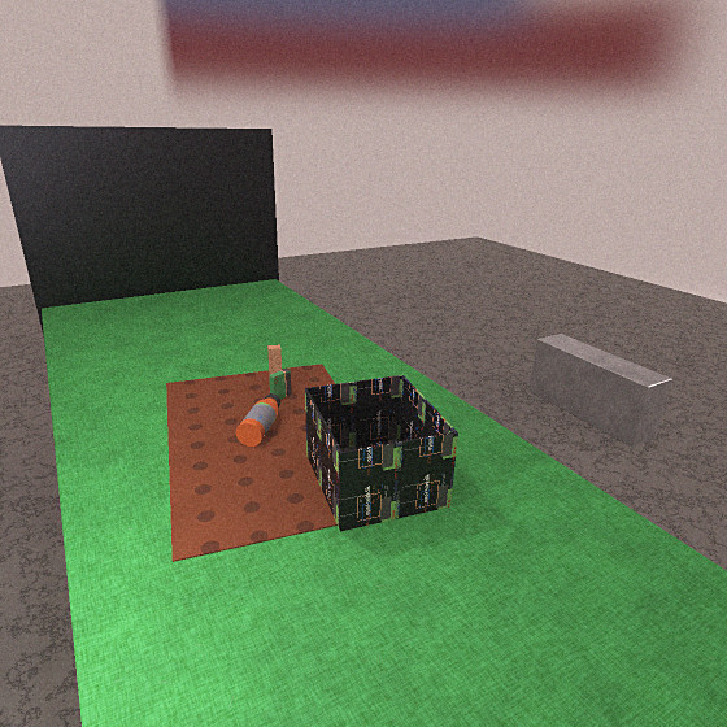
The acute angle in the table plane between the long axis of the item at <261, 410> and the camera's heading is 10°.
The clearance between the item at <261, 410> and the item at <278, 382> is 3.4 centimetres.
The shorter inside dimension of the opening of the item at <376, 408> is 15.2 centimetres.
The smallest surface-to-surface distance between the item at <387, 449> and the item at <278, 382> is 18.9 centimetres.
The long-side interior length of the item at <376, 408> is 17.5 centimetres.
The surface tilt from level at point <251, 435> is 90°.
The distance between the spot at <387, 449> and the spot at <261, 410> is 30.1 centimetres.
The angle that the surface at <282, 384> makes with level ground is 90°.
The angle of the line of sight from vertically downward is 66°.
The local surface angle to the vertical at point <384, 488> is 0°.
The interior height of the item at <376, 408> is 11.6 centimetres.
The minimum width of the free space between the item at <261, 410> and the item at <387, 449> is 7.5 centimetres.
